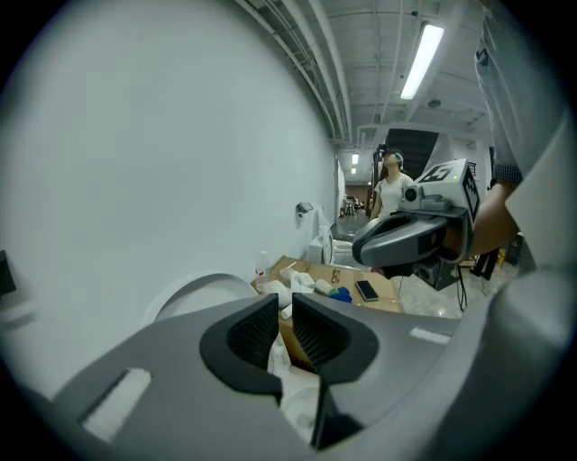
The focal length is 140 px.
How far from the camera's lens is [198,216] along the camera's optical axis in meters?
0.466

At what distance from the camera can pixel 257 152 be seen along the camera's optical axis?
72.7cm

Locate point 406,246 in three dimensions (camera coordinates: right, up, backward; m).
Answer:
(0.104, -0.016, -0.092)

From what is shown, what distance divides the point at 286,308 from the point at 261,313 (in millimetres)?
512

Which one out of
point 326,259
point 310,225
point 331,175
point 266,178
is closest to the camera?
point 266,178

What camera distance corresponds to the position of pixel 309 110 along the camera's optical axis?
1512 mm

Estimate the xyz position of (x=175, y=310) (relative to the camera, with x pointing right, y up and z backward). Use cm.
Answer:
(-21.0, -16.0, -19.4)

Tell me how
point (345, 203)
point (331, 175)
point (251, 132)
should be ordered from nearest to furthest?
1. point (251, 132)
2. point (331, 175)
3. point (345, 203)

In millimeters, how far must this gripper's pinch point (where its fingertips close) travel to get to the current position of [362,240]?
81

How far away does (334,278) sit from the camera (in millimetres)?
775

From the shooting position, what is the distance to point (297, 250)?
134.0 centimetres

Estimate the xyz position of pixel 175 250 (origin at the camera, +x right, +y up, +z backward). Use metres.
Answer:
(-0.375, -0.080, -0.389)

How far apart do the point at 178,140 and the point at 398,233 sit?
2.026 feet

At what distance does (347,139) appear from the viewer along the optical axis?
2.741m

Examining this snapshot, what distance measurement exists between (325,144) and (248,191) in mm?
2431

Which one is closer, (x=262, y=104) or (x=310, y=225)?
(x=262, y=104)

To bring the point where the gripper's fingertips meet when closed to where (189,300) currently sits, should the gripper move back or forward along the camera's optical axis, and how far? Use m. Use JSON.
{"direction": "forward", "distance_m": 0.118}

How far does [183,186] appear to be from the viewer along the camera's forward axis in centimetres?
40.1

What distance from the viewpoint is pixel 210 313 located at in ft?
0.223

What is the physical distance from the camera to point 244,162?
651mm

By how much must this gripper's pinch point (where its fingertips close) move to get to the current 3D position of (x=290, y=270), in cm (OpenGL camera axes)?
(3.1, -21.1, -69.4)

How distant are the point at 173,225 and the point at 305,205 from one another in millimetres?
1129

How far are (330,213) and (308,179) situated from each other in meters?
1.633

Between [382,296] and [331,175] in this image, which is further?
[331,175]

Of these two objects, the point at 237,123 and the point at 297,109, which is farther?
the point at 297,109

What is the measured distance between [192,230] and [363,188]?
5572mm

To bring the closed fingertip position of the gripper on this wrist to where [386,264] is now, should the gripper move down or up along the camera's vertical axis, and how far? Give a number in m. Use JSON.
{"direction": "up", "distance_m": 0.019}
